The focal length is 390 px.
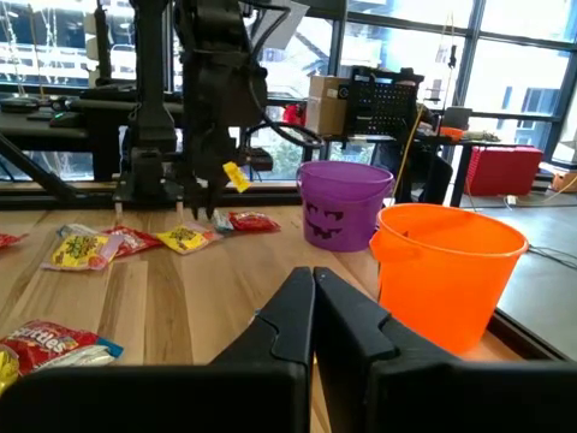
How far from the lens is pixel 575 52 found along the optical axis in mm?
4256

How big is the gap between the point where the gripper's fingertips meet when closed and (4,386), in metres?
0.291

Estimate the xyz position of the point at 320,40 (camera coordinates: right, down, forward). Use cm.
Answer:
(29.0, -161.1, 357.5)

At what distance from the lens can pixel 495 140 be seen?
3.062m

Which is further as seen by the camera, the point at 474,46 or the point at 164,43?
the point at 474,46

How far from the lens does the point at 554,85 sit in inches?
171.94

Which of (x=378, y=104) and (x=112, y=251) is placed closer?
(x=112, y=251)

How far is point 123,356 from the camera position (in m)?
0.346

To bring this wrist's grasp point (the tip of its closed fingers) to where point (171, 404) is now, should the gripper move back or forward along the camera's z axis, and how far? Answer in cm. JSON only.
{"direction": "back", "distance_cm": 7.4}

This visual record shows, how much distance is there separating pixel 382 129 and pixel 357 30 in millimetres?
1759

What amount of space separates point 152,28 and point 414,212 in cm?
49.5

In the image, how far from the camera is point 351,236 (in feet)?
1.959

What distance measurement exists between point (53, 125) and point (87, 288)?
87.6 centimetres

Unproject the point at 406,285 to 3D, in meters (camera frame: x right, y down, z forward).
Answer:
(0.113, 0.066, 0.377)

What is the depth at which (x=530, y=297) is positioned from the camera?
2277mm

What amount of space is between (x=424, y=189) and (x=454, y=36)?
1.869m

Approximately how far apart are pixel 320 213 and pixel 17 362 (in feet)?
1.338

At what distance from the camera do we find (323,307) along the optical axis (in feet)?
0.278

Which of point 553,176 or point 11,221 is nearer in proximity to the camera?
point 11,221

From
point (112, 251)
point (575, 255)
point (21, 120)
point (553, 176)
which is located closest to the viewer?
point (112, 251)

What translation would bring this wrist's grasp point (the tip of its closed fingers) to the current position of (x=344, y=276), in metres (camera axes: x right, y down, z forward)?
(0.068, 0.062, 0.425)

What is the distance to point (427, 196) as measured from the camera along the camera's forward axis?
3141 millimetres

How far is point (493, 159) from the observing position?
375.4cm

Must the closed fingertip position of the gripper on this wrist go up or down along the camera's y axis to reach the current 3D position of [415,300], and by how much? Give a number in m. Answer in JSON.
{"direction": "down", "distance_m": 0.062}

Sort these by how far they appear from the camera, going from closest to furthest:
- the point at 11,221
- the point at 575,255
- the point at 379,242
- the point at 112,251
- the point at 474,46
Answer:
the point at 379,242 → the point at 112,251 → the point at 11,221 → the point at 575,255 → the point at 474,46

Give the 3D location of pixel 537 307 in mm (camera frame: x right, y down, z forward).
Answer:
(1379, 502, 2179)

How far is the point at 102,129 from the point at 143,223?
22.44 inches
